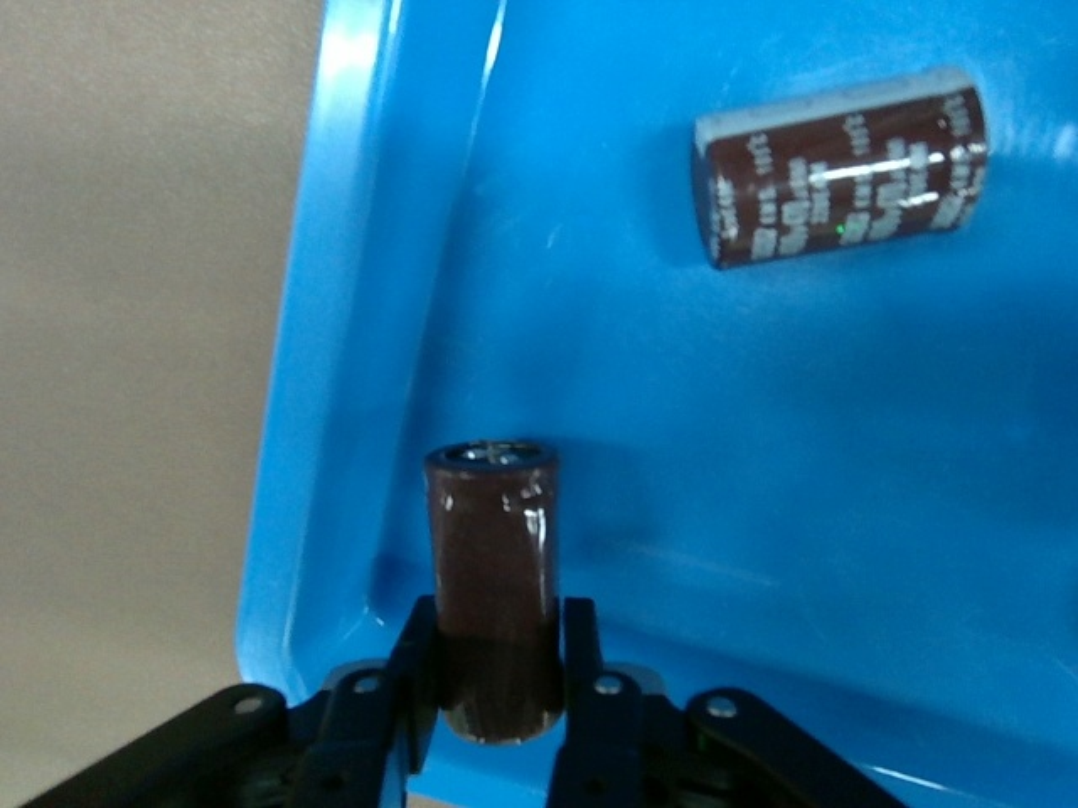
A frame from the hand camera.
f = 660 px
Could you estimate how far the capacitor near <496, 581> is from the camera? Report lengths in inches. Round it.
5 in
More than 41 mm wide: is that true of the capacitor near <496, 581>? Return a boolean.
false
